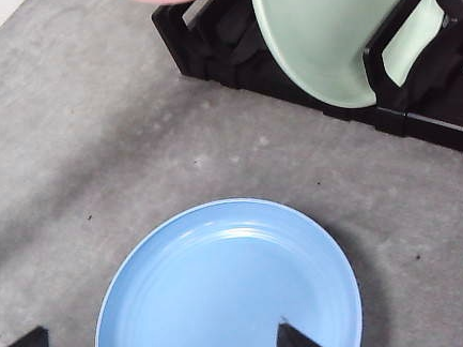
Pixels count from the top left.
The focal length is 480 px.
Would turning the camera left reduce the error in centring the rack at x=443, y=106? no
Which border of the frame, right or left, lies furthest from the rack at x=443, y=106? left
